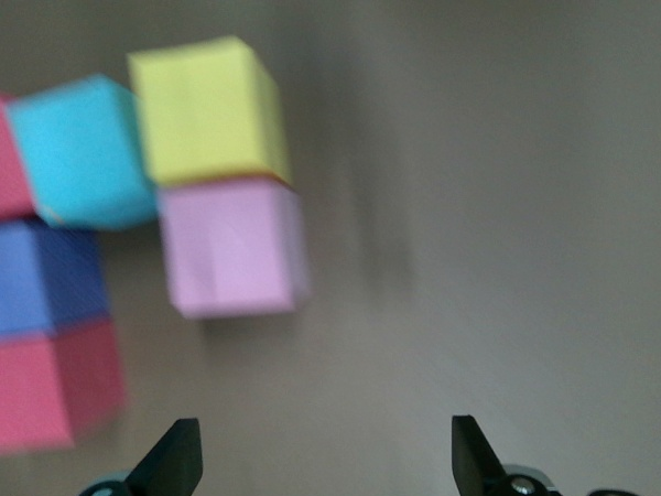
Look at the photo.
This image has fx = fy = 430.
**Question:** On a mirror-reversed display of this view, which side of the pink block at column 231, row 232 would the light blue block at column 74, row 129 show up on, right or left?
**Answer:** right

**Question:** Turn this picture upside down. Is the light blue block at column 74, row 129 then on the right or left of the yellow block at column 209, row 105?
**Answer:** right

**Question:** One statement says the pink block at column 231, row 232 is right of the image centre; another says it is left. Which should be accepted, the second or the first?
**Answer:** the second

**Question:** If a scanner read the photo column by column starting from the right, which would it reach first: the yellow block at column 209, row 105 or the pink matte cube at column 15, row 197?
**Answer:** the yellow block

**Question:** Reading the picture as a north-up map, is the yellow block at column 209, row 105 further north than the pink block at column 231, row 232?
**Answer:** yes

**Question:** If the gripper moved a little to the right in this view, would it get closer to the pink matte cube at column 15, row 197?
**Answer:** no

